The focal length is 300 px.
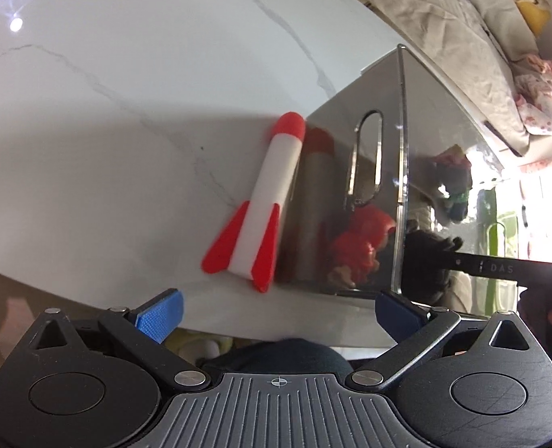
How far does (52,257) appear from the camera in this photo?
183mm

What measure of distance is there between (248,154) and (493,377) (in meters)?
0.269

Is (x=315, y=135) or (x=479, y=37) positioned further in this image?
(x=479, y=37)

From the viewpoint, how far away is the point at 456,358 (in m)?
0.065

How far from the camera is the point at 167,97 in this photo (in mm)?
251

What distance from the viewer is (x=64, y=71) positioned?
0.654 feet

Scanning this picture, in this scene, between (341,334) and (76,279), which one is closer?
(76,279)

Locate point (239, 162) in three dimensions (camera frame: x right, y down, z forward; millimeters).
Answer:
(-35, -58, 280)

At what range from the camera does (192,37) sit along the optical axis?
0.273 m

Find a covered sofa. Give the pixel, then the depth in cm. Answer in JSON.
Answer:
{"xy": [459, 13], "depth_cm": 81.1}

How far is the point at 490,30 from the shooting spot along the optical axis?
1.120 meters

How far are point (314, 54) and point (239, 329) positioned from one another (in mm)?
354

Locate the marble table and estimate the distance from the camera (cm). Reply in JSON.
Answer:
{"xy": [117, 93], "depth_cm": 22.6}

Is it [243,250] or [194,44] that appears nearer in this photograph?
[243,250]

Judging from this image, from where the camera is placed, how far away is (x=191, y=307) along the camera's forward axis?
234 mm

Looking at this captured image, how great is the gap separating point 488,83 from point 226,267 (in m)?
1.310

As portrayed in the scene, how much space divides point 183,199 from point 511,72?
184.9cm

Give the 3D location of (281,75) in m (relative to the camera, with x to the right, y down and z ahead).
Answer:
(0.006, -0.175, 0.328)

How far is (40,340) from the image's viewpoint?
0.068 m
